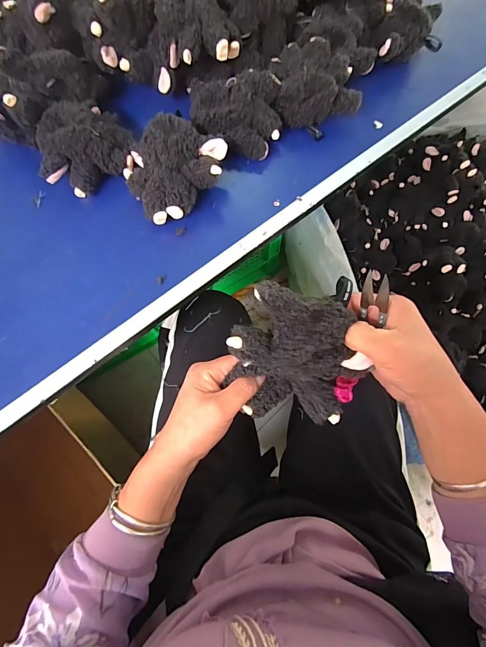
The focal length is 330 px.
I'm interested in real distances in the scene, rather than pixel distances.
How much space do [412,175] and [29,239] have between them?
37.09 inches

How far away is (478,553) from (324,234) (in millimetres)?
655

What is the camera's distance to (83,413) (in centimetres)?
71.2

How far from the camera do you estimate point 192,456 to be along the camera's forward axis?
12.28 inches

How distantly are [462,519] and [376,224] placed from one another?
814 millimetres

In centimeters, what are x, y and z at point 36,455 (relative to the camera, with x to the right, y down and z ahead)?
(-44.5, 28.5, 71.8)

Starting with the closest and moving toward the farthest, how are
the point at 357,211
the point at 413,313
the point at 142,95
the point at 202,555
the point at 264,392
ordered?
the point at 413,313 → the point at 264,392 → the point at 202,555 → the point at 142,95 → the point at 357,211

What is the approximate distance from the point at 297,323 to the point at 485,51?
60.6 cm

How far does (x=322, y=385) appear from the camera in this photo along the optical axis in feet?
0.991

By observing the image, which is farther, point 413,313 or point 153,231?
point 153,231

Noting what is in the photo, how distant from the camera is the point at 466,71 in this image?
51.5 centimetres

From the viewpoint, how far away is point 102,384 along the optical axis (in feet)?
2.931

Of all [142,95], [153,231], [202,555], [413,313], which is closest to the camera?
[413,313]

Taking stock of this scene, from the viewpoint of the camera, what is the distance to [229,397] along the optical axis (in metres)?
0.305

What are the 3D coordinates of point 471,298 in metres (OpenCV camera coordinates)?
(0.565, -0.062, 0.825)

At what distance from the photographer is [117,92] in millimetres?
470

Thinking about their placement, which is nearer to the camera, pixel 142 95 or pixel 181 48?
pixel 181 48

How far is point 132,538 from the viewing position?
30.3 centimetres

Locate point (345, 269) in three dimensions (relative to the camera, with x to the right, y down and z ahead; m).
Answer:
(0.237, -0.126, 0.773)

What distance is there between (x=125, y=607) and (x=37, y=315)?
309 mm

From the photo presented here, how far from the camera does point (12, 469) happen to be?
68.6cm

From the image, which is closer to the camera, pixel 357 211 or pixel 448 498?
pixel 448 498

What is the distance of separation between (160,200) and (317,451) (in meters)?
0.376
